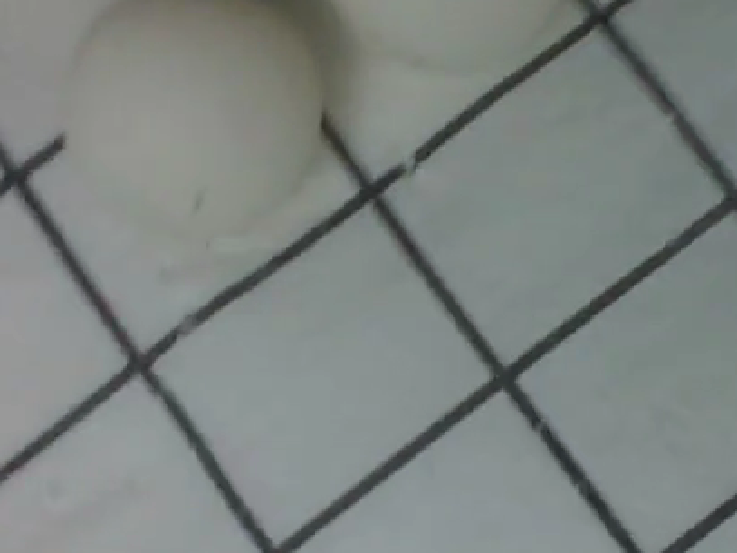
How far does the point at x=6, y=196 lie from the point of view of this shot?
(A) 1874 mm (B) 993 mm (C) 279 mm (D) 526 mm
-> (C) 279 mm
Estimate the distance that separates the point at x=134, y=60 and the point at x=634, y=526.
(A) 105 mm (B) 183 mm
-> (A) 105 mm
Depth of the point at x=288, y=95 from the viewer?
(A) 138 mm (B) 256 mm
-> (B) 256 mm
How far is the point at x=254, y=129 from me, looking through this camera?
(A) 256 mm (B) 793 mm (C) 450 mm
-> (A) 256 mm
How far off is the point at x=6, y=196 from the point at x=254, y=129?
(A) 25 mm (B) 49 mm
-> (B) 49 mm
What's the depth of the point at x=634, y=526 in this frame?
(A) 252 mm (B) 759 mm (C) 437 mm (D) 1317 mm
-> (A) 252 mm
